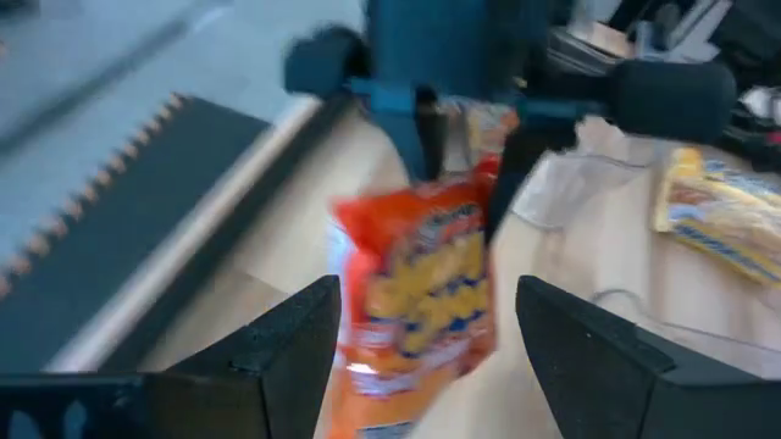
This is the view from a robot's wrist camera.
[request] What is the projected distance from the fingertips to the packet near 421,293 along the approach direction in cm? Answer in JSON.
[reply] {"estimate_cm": 4.8}
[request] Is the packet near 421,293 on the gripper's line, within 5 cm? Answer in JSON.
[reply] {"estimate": true}
